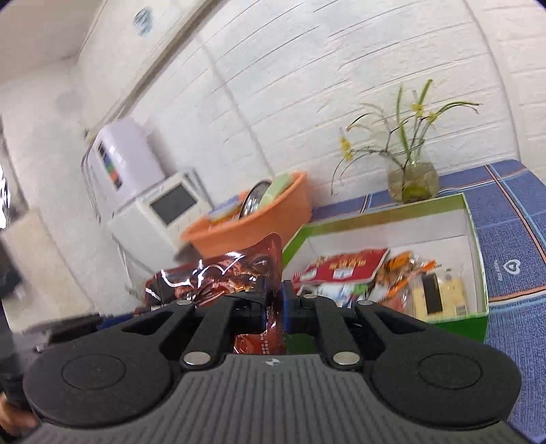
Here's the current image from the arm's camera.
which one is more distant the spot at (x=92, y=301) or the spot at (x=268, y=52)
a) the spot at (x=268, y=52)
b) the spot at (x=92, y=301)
b

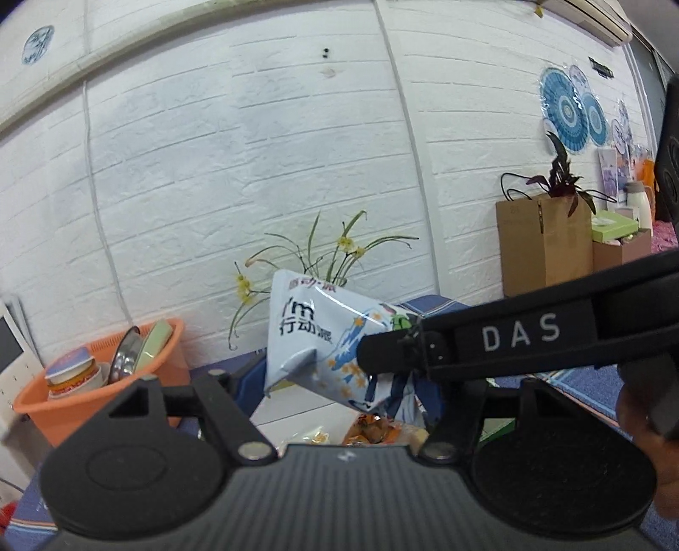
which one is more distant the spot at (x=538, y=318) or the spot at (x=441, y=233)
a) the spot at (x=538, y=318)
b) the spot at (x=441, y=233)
b

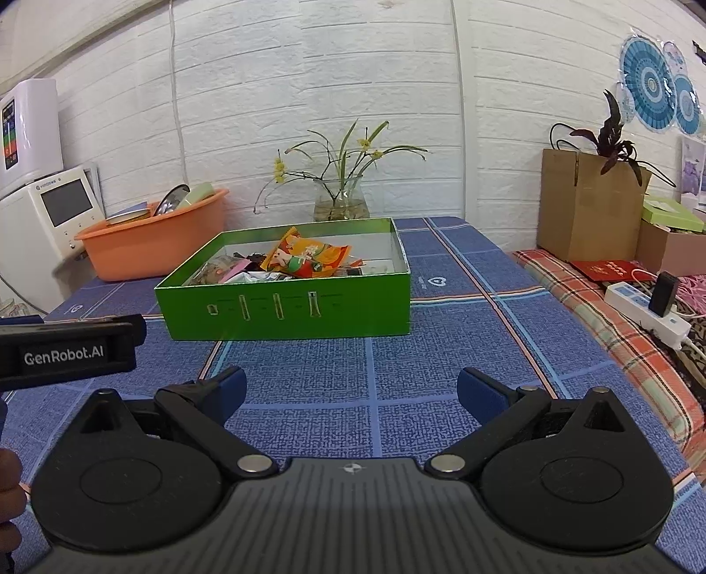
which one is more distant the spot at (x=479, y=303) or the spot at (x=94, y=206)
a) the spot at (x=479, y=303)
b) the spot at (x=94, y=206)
b

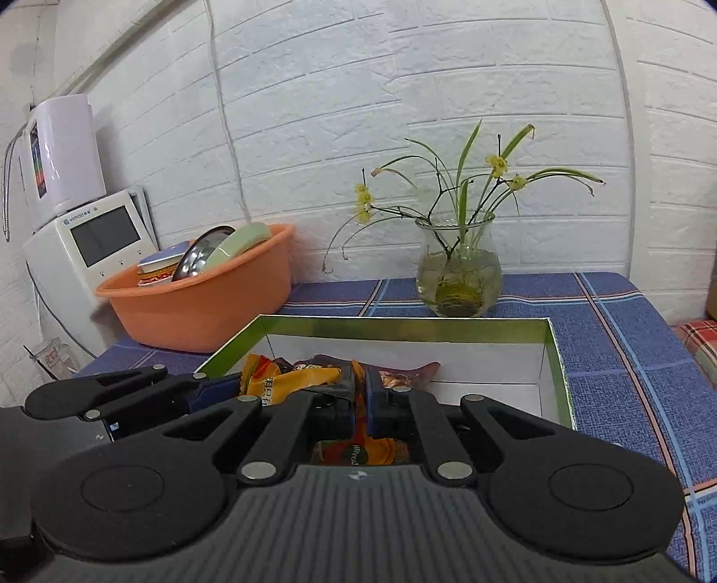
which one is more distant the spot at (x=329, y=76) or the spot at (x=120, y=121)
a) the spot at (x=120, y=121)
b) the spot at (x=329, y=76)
a

